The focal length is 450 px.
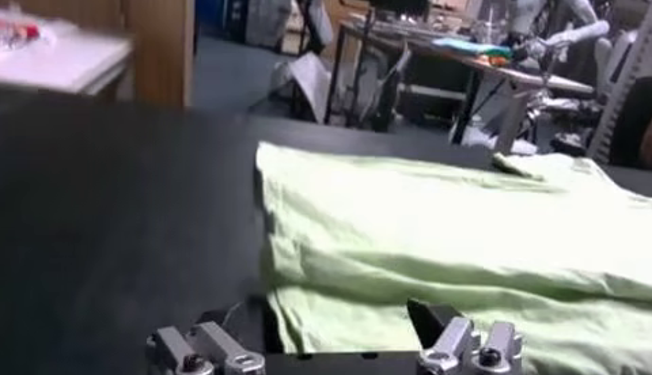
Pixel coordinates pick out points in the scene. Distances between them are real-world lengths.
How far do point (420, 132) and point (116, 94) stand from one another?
2.96 m

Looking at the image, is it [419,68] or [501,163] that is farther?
[419,68]

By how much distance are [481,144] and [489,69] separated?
3.777 feet

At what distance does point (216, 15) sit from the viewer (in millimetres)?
7323

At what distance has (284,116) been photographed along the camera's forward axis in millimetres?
3465

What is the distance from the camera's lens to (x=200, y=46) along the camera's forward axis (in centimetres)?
553.3

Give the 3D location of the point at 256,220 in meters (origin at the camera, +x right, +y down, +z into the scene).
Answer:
(-0.058, 0.028, 0.369)

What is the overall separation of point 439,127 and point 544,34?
1.32m

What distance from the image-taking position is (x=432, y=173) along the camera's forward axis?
1.755 ft

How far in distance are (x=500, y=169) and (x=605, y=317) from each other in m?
0.32

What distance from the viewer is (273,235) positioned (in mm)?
338

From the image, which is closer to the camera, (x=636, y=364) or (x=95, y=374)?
(x=95, y=374)

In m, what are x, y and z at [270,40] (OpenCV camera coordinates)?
(-0.763, -2.016, 6.189)

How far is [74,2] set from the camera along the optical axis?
1227mm

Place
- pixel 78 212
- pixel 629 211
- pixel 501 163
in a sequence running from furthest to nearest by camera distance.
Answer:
pixel 501 163 > pixel 629 211 > pixel 78 212

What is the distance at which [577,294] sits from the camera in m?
0.35

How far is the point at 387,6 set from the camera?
7.119 feet

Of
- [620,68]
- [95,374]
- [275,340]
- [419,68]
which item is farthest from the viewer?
[419,68]

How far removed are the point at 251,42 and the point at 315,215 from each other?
636.7 cm

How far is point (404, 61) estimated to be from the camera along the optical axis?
2226 mm

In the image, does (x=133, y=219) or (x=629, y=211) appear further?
(x=629, y=211)

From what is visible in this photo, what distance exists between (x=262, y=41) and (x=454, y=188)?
20.280 feet

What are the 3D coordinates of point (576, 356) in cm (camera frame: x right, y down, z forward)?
(15.6, 10.5, 27.7)
